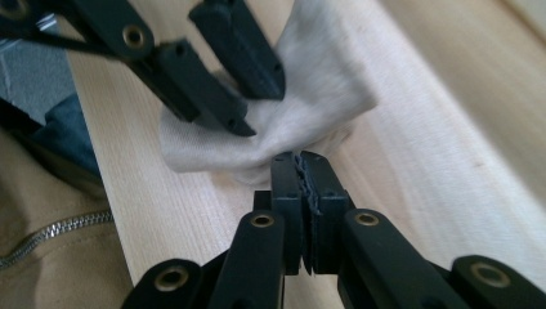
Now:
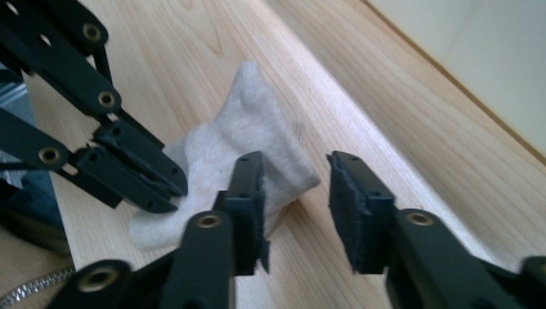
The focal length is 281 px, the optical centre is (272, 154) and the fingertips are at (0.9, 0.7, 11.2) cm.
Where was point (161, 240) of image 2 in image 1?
[199, 165]
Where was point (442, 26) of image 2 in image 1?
out of view
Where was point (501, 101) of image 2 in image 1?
out of view
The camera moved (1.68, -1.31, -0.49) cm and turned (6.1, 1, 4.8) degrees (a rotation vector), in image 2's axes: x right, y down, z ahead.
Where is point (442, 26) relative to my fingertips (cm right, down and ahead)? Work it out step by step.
Same point in image 1: out of view, so can't triangulate
Depth by eye ≈ 12.2 cm
Right of the camera = (x - centre x) · depth / focal length = (442 - 272) · 12.2 / 281 = 7.4 cm
Down from the camera = (y - centre y) · depth / focal length = (26 - 154) · 12.2 / 281 = -5.6 cm
From the fingertips = (right, down, depth) - fingertips = (7.4, -5.6, 12.2) - (0.9, 0.7, 11.2) = (6.5, -6.3, 1.0) cm
Would the fingertips close on that exact spot? no
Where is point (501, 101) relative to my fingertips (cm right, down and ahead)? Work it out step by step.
Same point in image 1: out of view, so can't triangulate
Depth by eye ≈ 11.9 cm
Right of the camera = (x - centre x) · depth / focal length = (501 - 272) · 11.9 / 281 = 9.7 cm
Down from the camera = (y - centre y) · depth / focal length = (101 - 154) · 11.9 / 281 = -2.2 cm
From the fingertips = (right, down, depth) - fingertips = (9.7, -2.2, 11.9) - (0.9, 0.7, 11.2) = (8.8, -2.9, 0.7) cm
Would the fingertips close on that exact spot? no
